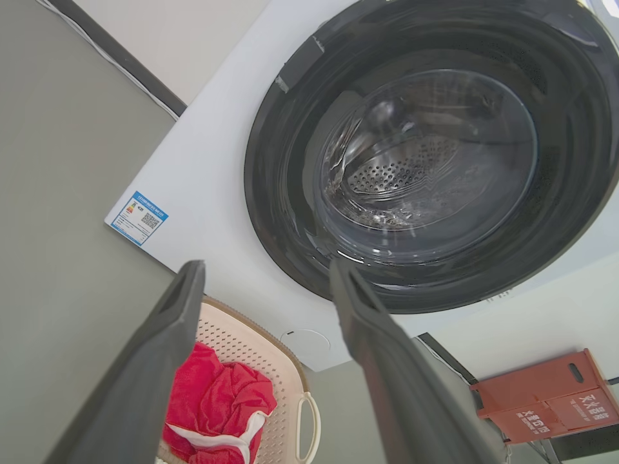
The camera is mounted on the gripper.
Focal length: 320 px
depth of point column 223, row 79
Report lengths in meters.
0.427 meters.

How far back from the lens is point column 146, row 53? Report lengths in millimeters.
986 millimeters.

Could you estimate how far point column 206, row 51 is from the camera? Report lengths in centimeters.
97.5 centimeters.

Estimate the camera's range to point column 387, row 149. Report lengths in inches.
20.4 inches.

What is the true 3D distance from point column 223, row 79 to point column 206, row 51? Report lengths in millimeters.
682 millimeters.

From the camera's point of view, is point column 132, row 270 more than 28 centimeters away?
Yes.

